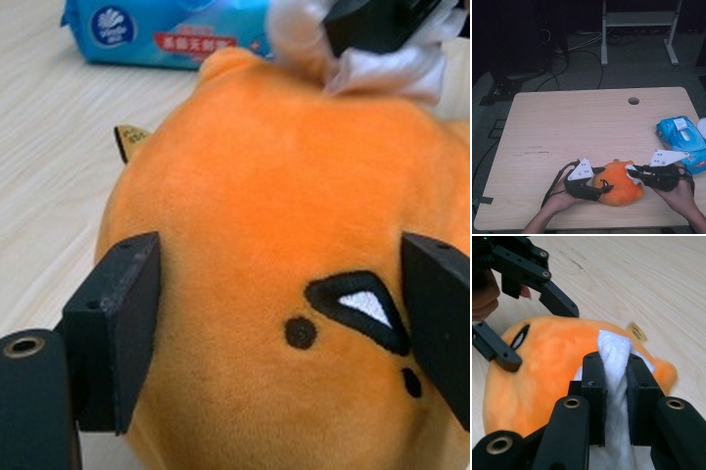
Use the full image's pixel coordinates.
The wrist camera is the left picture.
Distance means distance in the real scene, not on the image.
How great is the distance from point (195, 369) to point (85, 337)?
0.024m

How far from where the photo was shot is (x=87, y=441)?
14.2cm

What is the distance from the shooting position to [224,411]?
0.254 feet

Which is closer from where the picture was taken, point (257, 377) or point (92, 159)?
point (257, 377)

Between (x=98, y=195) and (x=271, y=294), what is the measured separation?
0.172 meters

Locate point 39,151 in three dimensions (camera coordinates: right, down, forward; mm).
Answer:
(-118, -50, 258)

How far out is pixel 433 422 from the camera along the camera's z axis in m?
0.081

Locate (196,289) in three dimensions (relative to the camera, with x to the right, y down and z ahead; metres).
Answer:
(-0.008, 0.011, 0.086)

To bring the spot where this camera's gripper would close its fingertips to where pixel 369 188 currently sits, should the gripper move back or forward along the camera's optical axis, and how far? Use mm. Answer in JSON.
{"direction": "back", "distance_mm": 23}

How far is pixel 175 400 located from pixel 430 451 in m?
0.049

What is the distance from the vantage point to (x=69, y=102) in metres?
0.298

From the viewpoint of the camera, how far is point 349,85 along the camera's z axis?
109mm

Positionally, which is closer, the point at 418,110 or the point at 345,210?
the point at 345,210

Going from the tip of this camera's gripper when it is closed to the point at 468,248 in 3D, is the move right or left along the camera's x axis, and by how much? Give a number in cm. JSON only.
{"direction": "right", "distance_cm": 4.2}

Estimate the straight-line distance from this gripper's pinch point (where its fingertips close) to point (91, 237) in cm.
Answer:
12.6

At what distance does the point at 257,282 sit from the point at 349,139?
0.128 feet

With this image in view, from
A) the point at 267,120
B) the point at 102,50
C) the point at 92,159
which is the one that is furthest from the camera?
the point at 102,50

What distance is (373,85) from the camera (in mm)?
118

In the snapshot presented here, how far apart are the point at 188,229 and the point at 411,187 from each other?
0.050 metres

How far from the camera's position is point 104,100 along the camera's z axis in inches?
11.81

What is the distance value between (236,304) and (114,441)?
0.090m

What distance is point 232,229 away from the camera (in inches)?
3.45

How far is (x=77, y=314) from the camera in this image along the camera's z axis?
0.066 m

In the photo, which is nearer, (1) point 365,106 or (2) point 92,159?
(1) point 365,106

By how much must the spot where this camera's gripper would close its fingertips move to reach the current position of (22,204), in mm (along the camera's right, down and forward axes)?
(-123, -24, 111)

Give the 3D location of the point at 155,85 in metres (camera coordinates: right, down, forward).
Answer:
(-0.059, -0.112, 0.317)

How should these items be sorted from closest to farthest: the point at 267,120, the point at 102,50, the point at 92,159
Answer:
the point at 267,120 → the point at 92,159 → the point at 102,50
